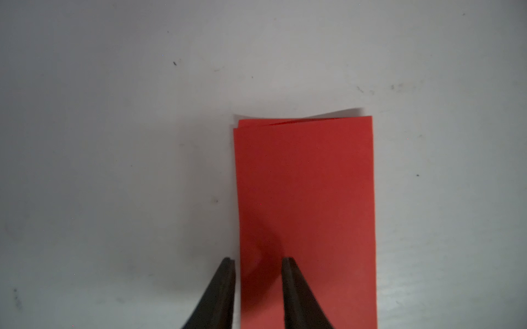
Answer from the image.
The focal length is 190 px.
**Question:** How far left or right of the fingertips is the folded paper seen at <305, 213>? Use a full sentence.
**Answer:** The left-right offset of the folded paper seen at <305, 213> with respect to the end effector is 2.4 cm to the right.

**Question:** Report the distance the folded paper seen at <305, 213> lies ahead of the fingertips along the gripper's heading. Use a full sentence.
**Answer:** The fingertips would come level with the folded paper seen at <305, 213> after a forward move of 1.3 cm.

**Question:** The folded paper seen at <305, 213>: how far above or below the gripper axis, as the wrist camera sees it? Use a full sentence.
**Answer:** Looking through the wrist camera, the vertical separation between the gripper's forward line and the folded paper seen at <305, 213> is 2.1 cm up.

